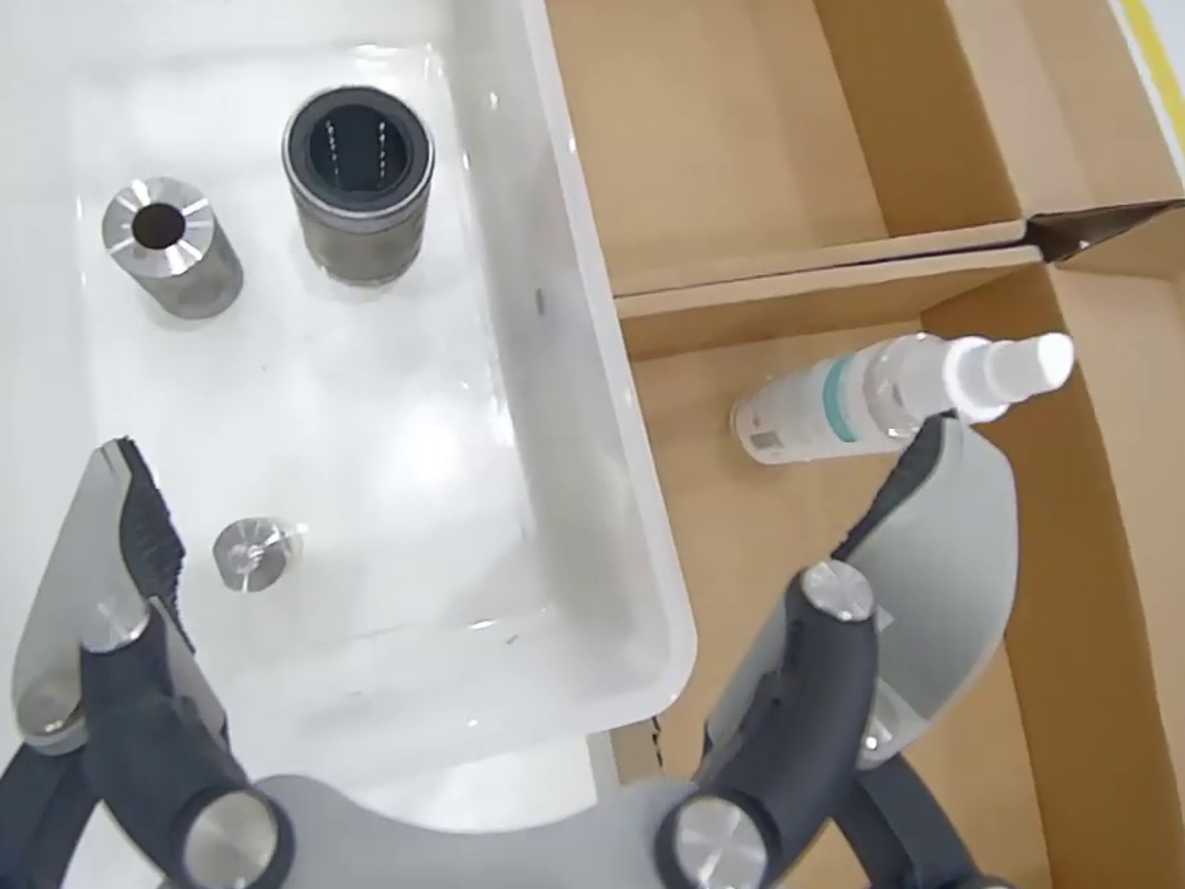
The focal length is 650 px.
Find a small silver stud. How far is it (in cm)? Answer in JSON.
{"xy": [254, 552], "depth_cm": 21.7}
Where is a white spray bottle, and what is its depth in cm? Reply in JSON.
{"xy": [883, 391], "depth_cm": 20.8}
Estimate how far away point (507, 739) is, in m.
0.173
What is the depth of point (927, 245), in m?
0.256
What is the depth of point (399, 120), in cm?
22.3
